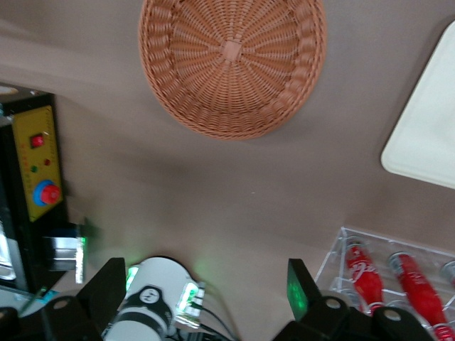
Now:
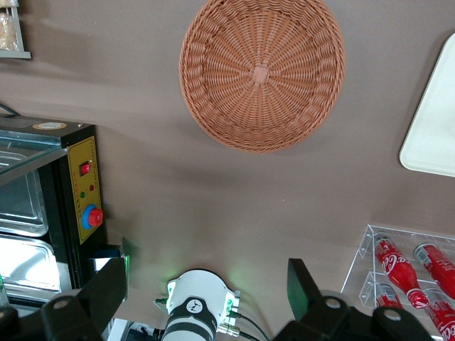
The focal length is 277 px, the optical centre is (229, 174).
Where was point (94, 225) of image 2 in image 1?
[49, 202]
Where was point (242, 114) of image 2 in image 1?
[211, 95]
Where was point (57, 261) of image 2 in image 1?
[7, 237]
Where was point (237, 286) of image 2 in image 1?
[202, 277]
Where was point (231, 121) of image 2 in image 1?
[199, 102]
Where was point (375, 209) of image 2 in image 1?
[350, 211]
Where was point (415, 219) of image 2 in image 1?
[392, 226]
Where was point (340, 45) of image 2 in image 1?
[321, 23]
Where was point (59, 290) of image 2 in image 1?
[11, 266]
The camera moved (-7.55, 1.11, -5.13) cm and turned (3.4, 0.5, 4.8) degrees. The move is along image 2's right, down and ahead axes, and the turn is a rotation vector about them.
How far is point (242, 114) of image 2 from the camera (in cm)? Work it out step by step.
Match in image 1: (211, 95)
Lens distortion: small
With the camera's turn undone = (211, 95) rotated by (-3.4, -0.5, -4.8) degrees = (203, 114)
Shift in x = 203 − 242 = -39 px
Pixels from centre = 203 − 229 = -26 px
Depth = (focal length × move right − pixels from centre × move ahead) ÷ shift = (277 × (-7.55) − (-26) × (-5.13)) ÷ (-39) = (-2091.35 − 133.38) ÷ (-39) = -2224.73 ÷ (-39) = 57.0 cm
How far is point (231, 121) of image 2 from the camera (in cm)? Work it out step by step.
Match in image 1: (199, 102)
Lens distortion: small
With the camera's turn undone = (199, 102) rotated by (-3.4, -0.5, -4.8) degrees = (192, 122)
Shift in x = 192 − 231 = -39 px
Pixels from centre = 192 − 229 = -37 px
Depth = (focal length × move right − pixels from centre × move ahead) ÷ shift = (277 × (-7.55) − (-37) × (-5.13)) ÷ (-39) = (-2091.35 − 189.81) ÷ (-39) = -2281.16 ÷ (-39) = 58.5 cm
